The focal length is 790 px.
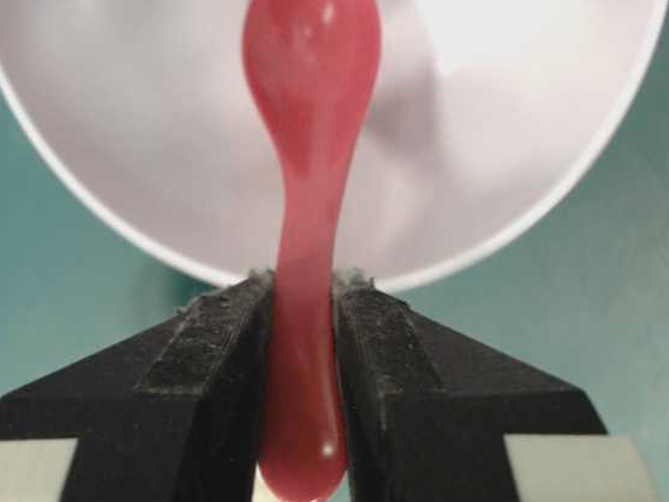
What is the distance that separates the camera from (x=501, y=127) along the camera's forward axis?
0.194 meters

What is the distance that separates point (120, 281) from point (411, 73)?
132mm

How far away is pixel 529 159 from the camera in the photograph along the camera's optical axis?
0.181 meters

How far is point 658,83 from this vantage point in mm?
226

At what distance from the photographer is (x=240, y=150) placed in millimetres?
220

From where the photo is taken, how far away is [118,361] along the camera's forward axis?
100 mm

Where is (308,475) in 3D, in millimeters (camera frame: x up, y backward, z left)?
(-41, -145, 5)

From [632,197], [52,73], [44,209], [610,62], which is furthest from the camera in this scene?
[44,209]

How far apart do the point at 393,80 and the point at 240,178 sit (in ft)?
0.167

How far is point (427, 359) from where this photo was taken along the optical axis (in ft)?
0.325

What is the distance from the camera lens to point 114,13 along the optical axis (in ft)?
0.684

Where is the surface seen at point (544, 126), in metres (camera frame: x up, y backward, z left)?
(0.028, -0.181, -0.048)

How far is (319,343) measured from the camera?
153 mm

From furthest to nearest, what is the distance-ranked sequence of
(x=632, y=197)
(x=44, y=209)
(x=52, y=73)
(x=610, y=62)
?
(x=44, y=209)
(x=632, y=197)
(x=52, y=73)
(x=610, y=62)

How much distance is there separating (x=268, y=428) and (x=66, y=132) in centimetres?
9.3

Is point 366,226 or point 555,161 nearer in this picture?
point 555,161

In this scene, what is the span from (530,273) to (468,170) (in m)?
0.074

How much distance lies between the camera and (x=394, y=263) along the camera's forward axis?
0.639ft

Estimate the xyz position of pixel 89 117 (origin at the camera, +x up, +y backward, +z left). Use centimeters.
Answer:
(3.4, -19.8, 6.2)

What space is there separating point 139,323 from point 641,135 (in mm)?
179

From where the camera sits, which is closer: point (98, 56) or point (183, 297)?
point (98, 56)

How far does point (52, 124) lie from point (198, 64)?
0.050 metres
